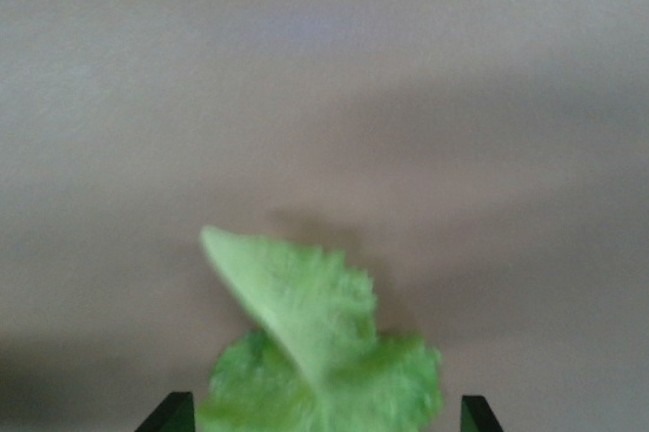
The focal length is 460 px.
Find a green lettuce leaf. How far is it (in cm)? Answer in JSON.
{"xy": [315, 411], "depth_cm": 19.5}
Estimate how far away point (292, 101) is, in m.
0.174
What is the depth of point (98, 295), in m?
0.193
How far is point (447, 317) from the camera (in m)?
0.210
